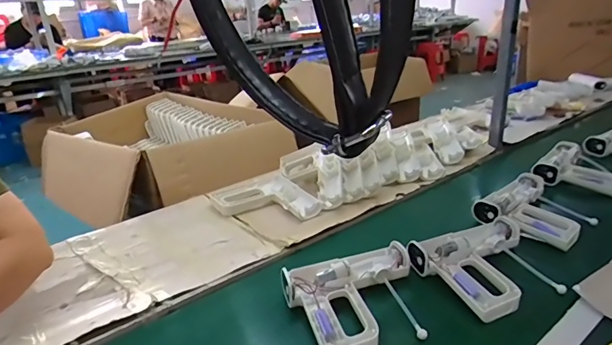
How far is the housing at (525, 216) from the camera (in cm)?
87.2
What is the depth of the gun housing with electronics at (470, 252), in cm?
71.6
